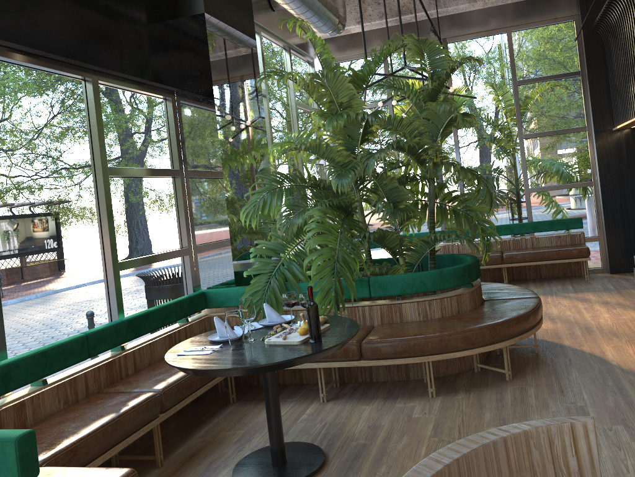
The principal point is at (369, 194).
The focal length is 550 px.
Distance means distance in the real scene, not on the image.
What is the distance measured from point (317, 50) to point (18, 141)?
274 centimetres

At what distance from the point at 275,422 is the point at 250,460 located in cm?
34

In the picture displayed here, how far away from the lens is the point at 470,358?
4503mm

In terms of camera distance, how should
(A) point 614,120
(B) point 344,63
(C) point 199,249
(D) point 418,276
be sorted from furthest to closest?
(B) point 344,63 > (A) point 614,120 > (C) point 199,249 > (D) point 418,276

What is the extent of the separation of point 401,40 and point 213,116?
83.0 inches

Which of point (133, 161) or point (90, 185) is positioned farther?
point (133, 161)

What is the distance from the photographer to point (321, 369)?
4.12m

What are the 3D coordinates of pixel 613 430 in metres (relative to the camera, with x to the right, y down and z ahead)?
(1.40, 1.35, 3.17)

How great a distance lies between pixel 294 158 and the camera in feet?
18.8

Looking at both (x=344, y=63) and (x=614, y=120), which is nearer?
(x=614, y=120)

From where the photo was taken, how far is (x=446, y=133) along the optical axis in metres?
8.61

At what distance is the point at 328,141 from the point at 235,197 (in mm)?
1073

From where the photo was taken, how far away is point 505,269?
7.85m

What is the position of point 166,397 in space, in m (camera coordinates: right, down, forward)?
(-1.25, 1.24, 3.38)

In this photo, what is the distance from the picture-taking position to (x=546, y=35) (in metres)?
8.21

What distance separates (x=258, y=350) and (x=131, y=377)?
1.32m

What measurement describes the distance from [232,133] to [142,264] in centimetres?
147

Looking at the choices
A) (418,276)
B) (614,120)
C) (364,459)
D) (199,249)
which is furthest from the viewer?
(614,120)

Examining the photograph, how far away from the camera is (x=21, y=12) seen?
3.32 m

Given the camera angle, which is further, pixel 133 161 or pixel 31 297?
pixel 133 161

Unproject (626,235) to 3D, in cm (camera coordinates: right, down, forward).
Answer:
(363, 58, 779)

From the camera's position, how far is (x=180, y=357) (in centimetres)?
296

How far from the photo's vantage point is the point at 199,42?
4.89 metres
